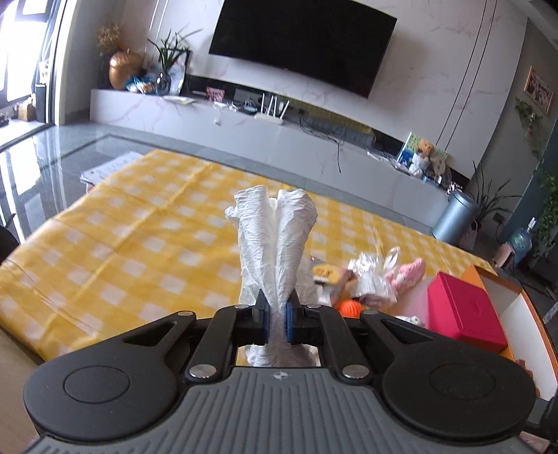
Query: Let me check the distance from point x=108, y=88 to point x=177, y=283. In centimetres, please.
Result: about 226 cm
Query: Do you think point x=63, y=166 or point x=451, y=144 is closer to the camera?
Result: point x=63, y=166
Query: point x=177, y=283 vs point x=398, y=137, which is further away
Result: point x=398, y=137
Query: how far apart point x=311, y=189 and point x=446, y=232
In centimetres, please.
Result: about 106 cm
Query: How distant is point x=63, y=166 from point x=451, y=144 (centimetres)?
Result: about 279 cm
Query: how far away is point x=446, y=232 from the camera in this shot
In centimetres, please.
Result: about 164 cm
